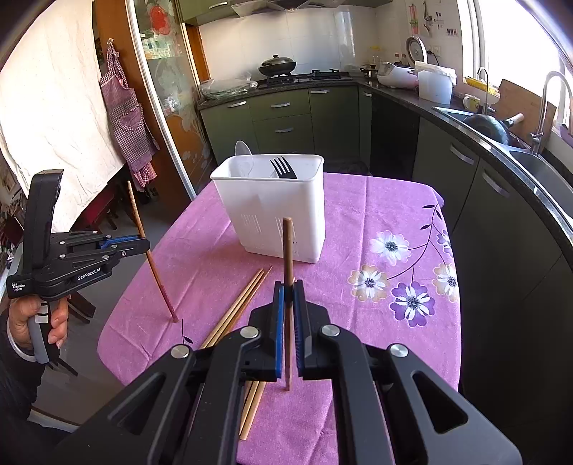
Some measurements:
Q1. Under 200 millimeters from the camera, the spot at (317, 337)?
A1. yes

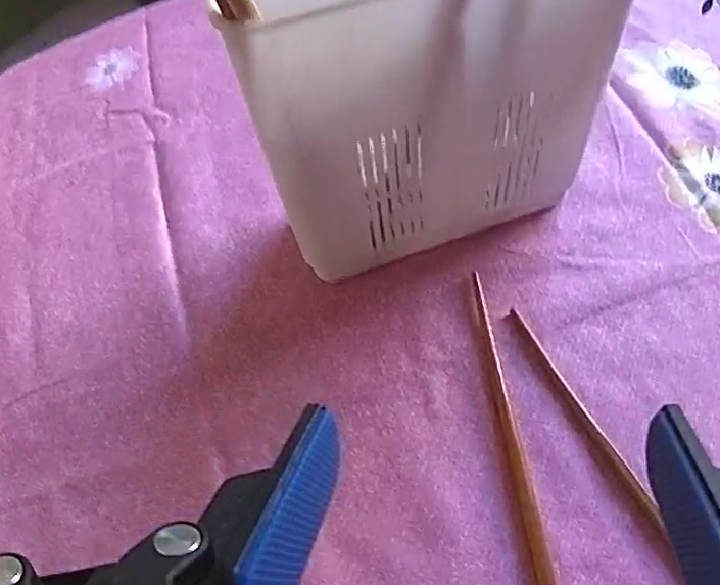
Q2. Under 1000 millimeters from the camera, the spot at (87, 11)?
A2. no

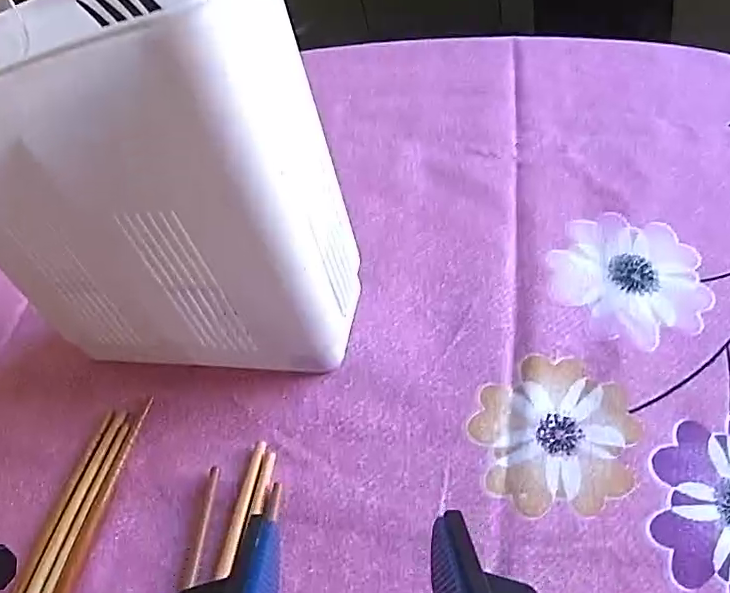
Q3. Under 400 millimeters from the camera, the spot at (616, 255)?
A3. yes

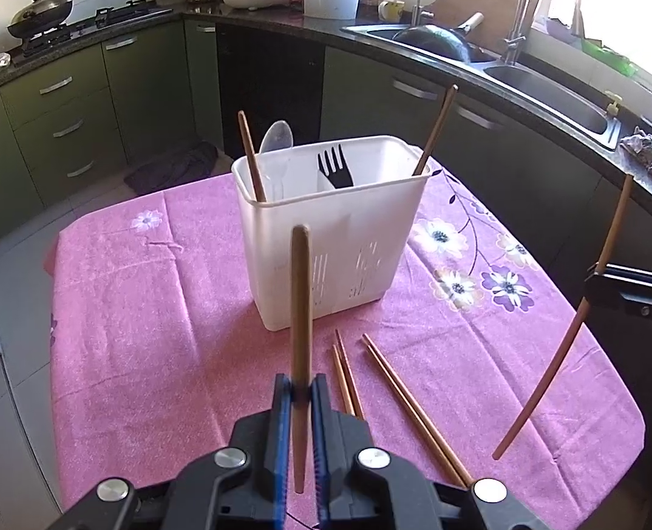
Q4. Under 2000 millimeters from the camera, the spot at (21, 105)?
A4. yes

